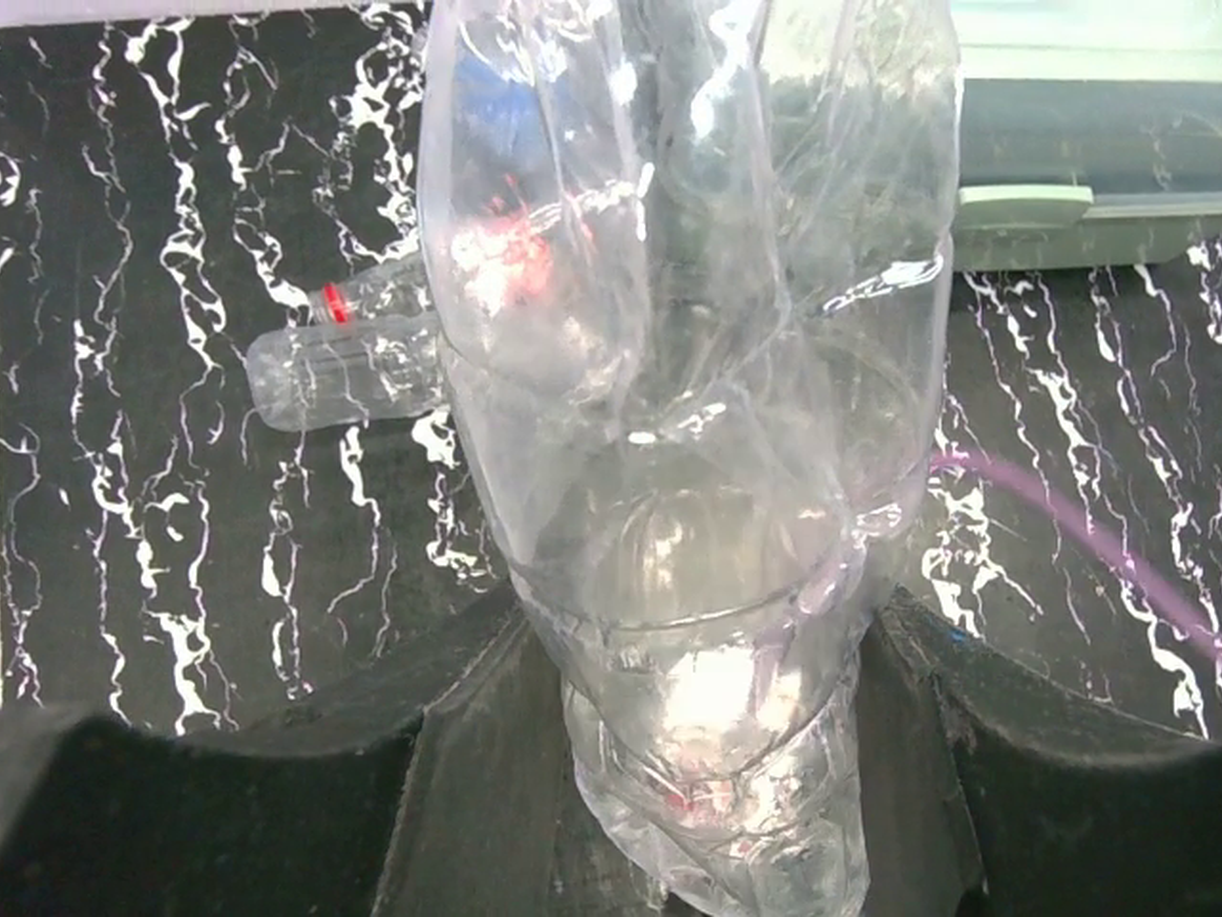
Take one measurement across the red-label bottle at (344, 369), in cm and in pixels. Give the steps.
Actual size ~ 6.0 cm
Edge pixels: (339, 325), (350, 420)
Size in pixels = sqrt((350 - 339)**2 + (420 - 325)**2) = 96 px
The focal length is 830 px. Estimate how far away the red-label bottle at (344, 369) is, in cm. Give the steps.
Distance from the camera = focal length * actual size / size in pixels = 830 * 6.0 / 96 = 51.9 cm
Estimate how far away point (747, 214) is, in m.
0.08
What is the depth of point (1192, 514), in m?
0.60
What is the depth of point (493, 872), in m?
0.09
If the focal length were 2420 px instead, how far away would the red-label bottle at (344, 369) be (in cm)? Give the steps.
Distance from the camera = focal length * actual size / size in pixels = 2420 * 6.0 / 96 = 151.2 cm
